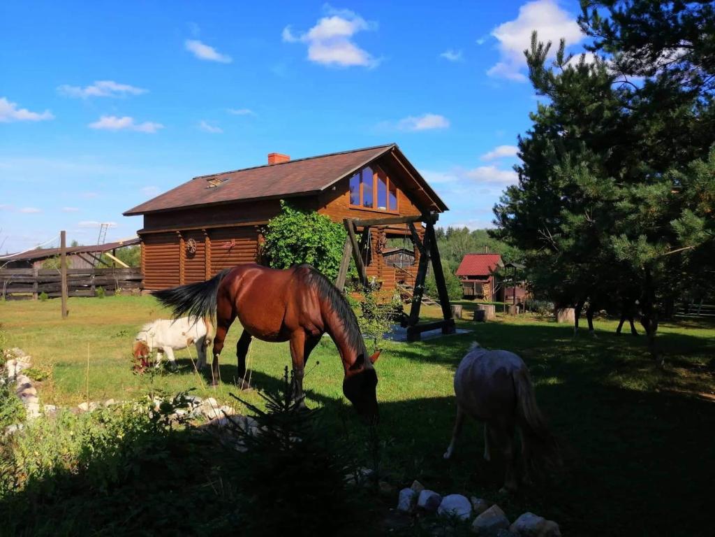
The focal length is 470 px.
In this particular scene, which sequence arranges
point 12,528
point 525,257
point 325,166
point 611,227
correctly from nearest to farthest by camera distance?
point 12,528 → point 611,227 → point 525,257 → point 325,166

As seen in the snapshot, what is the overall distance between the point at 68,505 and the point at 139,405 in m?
1.37

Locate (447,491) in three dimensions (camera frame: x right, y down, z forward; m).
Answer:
(0.77, 1.90, 4.05)

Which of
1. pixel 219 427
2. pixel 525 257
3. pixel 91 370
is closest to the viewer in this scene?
pixel 219 427

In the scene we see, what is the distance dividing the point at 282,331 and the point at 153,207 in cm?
2091

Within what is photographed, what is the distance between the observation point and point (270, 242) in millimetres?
19281

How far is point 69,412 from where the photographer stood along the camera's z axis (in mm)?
4625

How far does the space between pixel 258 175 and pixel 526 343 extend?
1703 centimetres

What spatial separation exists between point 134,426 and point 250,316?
3017 mm

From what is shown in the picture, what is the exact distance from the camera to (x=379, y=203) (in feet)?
74.2

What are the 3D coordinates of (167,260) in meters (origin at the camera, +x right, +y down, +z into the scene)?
(-10.01, -0.42, 25.03)

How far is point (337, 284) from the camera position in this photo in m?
12.3

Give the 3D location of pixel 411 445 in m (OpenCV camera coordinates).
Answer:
(0.58, 1.88, 5.04)

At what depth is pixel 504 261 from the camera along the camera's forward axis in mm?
24922

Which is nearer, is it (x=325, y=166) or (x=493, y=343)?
(x=493, y=343)

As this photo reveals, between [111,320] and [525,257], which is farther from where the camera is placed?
[111,320]

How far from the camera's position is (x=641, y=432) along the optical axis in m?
5.73

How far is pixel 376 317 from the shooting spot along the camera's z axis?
10.5 m

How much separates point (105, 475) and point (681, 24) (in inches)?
328

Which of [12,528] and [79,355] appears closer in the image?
[12,528]

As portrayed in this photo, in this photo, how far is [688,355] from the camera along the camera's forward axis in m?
10.3

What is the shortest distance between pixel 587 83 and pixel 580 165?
63.6 inches

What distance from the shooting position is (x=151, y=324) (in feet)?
28.5
